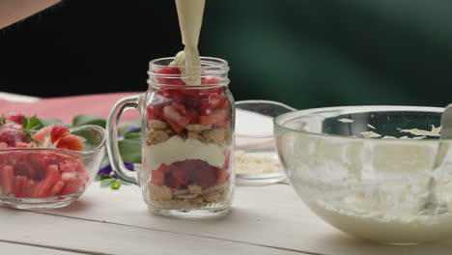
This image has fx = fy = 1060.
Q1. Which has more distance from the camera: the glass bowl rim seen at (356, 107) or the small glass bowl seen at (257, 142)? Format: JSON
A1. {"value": "small glass bowl"}

